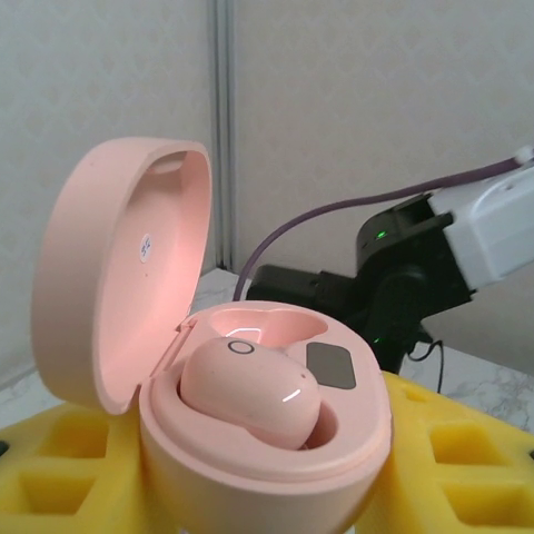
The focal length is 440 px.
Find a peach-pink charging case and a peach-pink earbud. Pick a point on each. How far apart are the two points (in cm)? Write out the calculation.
Peach-pink charging case: at (114, 333), depth ≈ 7.0 cm
Peach-pink earbud: at (241, 383), depth ≈ 5.9 cm
Gap across the image ≈ 2.2 cm
Depth gap = 7.0 - 5.9 = 1.1 cm
Total distance = √(gap across the image² + depth gap²) = √(2.2² + 1.1²) = 2.5 cm
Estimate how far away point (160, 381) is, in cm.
6.6
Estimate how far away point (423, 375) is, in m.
0.641
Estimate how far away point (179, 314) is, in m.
0.094
